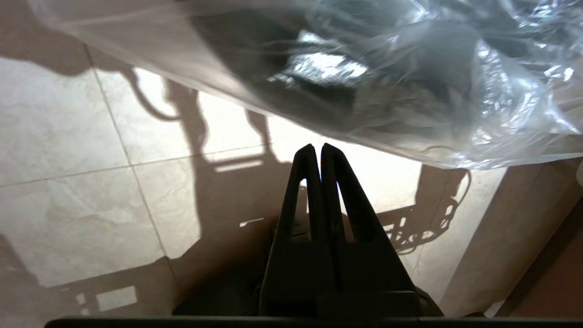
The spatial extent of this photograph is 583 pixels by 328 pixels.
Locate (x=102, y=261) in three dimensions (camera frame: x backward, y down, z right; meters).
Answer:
(-0.508, 0.164, -0.322)

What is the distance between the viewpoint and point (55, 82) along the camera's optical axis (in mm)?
347

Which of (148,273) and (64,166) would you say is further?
(148,273)

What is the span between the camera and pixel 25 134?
0.37m

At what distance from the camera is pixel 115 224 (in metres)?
0.48

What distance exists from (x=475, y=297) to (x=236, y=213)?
1057mm

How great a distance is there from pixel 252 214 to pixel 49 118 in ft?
1.07

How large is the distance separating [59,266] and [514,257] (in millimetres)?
1263

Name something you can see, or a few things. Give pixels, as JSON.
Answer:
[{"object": "bag", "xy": [501, 105]}]

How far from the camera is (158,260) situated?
542mm

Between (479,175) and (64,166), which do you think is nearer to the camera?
(64,166)

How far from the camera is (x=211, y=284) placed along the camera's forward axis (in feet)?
1.88

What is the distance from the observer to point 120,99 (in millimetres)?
377

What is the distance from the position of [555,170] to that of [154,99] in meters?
0.96

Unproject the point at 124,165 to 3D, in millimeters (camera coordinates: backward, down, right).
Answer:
(-425, -2, -237)

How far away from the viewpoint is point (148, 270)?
549 mm

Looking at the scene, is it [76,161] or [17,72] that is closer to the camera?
[17,72]

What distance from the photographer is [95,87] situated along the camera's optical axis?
36.1cm
